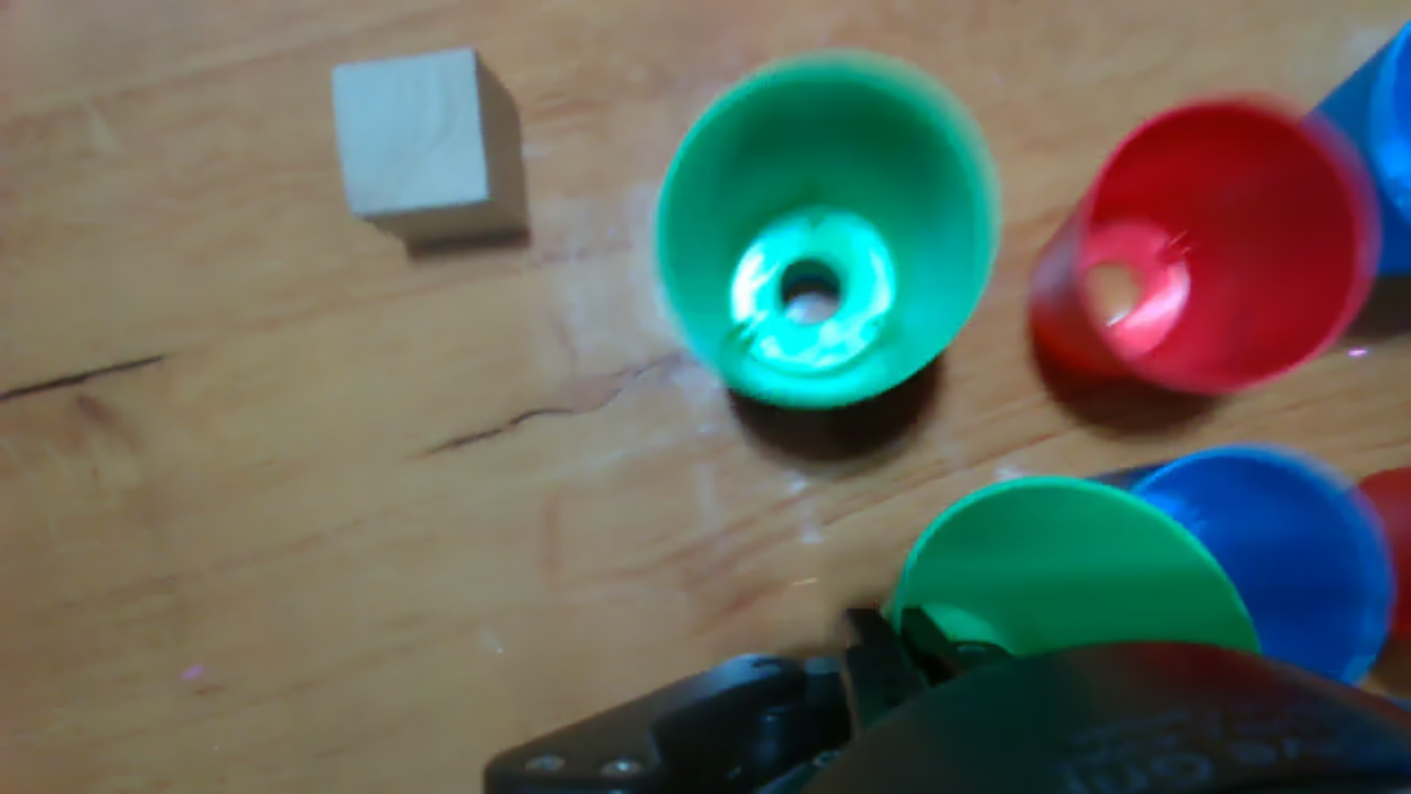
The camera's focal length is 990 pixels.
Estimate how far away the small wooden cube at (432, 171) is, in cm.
34.2
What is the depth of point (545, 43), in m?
0.37
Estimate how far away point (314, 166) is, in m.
0.38
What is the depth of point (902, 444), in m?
0.36
